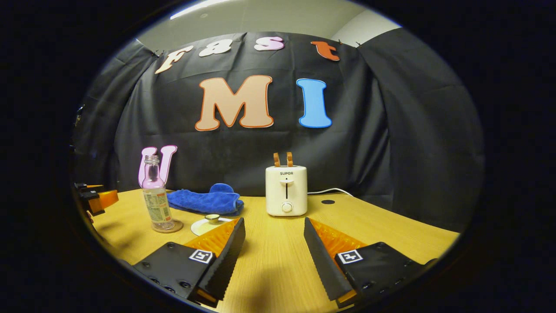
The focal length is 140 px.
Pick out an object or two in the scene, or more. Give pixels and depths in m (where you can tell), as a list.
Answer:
- toaster (286,190): 0.404 m
- water bottle (156,198)
- teacup lid (212,218): 0.249 m
- blue cloth (204,201): 0.413 m
- round coaster (176,228): 0.241 m

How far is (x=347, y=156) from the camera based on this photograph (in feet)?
2.249

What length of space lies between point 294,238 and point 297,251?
0.055 m

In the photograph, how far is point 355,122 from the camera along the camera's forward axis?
0.675 metres

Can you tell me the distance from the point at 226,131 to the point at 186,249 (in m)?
0.640

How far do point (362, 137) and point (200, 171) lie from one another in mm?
928

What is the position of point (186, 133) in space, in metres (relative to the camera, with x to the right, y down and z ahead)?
(-0.491, -0.163, 0.618)

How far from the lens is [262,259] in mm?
186

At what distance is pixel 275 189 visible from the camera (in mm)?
418

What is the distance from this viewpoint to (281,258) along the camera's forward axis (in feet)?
0.623

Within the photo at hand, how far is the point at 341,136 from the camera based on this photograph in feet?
2.221

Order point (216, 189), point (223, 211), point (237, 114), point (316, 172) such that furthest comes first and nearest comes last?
point (316, 172)
point (237, 114)
point (216, 189)
point (223, 211)

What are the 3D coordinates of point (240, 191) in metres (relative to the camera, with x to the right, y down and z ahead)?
(-0.194, 0.185, 0.672)

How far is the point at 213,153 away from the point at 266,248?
0.570 m

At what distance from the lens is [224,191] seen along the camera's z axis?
1.768 ft

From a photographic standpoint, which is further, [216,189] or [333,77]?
[333,77]

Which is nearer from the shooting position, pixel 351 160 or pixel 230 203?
pixel 230 203

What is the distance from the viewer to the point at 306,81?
2.123 ft
